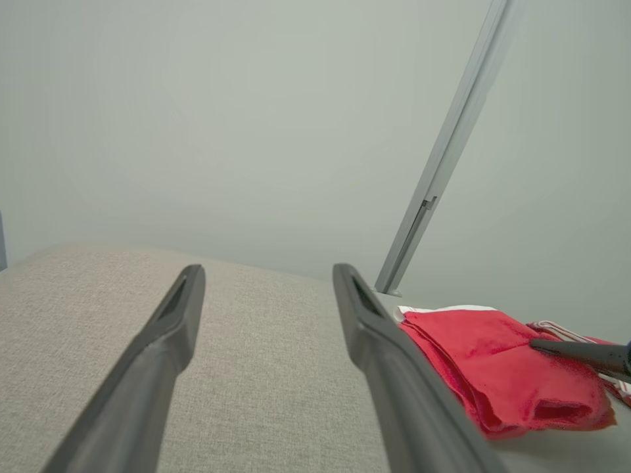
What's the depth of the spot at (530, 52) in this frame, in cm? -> 68.8 cm.
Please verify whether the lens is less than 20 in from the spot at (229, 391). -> Yes.
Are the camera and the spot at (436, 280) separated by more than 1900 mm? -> No.
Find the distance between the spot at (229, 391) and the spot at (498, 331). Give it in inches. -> 10.7 in.
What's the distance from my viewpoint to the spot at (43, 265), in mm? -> 357 mm.
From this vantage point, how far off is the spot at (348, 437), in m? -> 0.254 m.
